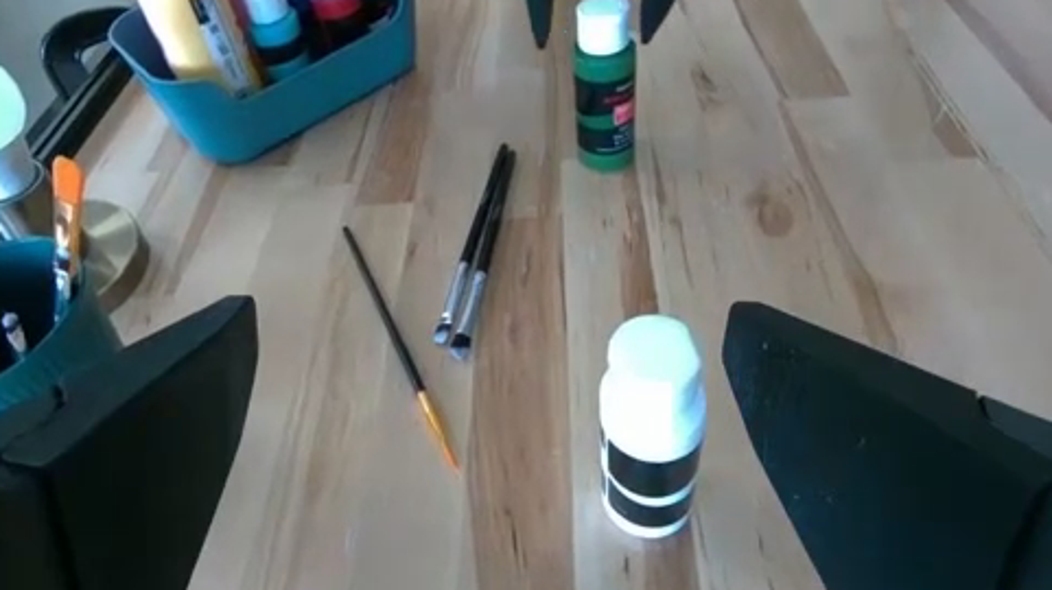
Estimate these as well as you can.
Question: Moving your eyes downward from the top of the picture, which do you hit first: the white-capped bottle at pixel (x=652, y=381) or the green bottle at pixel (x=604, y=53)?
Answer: the green bottle

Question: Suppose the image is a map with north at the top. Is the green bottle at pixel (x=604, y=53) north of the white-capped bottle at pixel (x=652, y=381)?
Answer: yes

